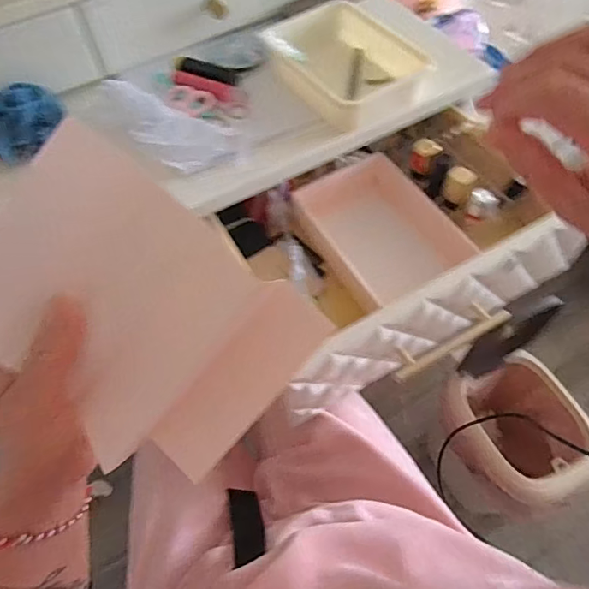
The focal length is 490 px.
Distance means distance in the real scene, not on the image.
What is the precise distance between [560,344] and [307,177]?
0.814 metres

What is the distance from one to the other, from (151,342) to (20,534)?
0.126 meters

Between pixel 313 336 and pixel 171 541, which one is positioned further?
pixel 171 541

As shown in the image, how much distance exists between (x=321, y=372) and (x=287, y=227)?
0.205 metres

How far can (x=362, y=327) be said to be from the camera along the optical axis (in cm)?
43.1

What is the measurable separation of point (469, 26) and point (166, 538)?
2.700 ft

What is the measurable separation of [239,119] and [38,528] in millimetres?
437

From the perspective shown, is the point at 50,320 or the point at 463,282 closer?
the point at 50,320

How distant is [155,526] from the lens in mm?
510

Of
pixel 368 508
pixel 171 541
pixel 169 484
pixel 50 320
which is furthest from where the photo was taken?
pixel 169 484

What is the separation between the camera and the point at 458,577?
0.364m

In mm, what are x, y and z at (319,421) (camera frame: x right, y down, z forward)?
(26, 135, 521)

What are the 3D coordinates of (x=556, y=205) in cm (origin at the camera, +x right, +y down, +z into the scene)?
(12.4, -4.2, 23.4)

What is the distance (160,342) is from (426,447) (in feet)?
3.138

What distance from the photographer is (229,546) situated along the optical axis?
1.507 ft

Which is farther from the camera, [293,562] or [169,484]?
[169,484]

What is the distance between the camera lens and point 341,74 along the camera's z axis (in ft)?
1.838

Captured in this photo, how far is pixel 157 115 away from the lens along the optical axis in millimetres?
495

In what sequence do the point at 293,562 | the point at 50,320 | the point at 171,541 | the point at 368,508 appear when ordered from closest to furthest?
the point at 50,320 < the point at 293,562 < the point at 368,508 < the point at 171,541

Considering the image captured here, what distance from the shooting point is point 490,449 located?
2.562ft

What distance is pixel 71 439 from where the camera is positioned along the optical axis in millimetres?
247

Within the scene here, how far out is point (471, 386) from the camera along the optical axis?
86.2cm

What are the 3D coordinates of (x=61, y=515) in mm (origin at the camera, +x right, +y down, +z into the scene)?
(-129, 122, 269)
